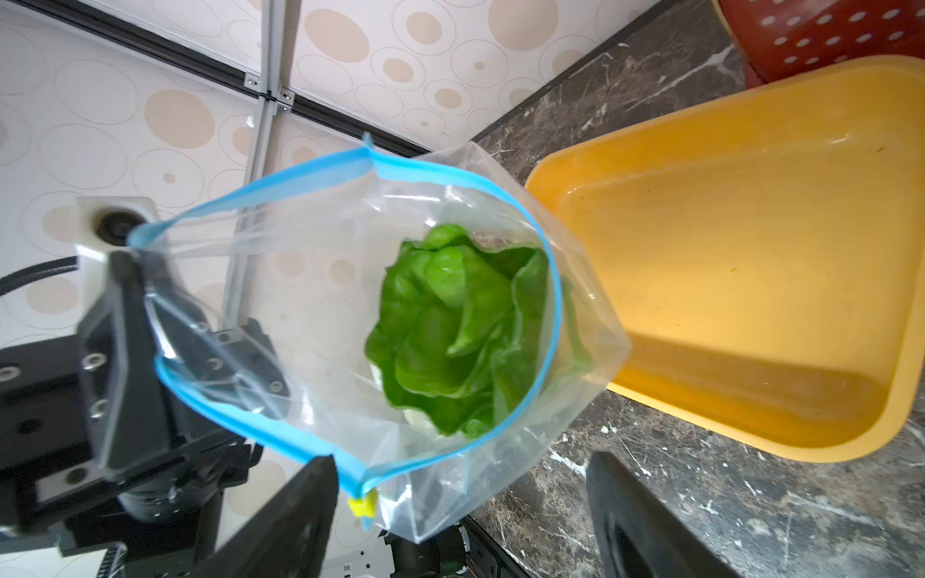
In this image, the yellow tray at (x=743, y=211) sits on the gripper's right.
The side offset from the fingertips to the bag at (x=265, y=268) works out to 88 millimeters to the left.
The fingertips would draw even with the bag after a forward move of 68 millimeters.
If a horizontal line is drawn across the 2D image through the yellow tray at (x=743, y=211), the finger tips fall below it.
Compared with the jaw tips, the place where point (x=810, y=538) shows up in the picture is lower.
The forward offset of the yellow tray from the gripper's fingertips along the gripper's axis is 239 millimeters.
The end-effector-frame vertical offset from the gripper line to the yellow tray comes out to 12 millimeters up.
